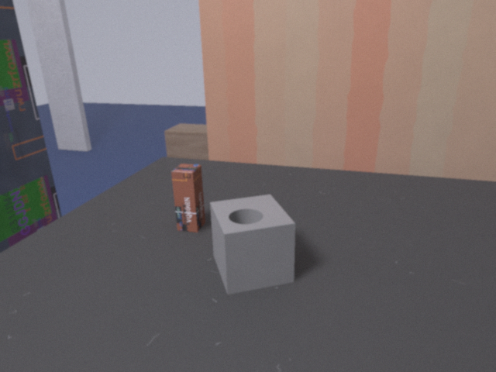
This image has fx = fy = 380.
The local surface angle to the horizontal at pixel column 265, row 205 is 0 degrees.
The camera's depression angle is 22 degrees.
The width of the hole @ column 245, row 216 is 0.029 m.
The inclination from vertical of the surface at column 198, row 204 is 1 degree.
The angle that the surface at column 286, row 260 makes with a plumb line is 0 degrees.
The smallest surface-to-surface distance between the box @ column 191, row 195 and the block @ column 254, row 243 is 0.049 m.
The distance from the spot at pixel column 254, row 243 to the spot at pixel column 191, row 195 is 0.117 m.
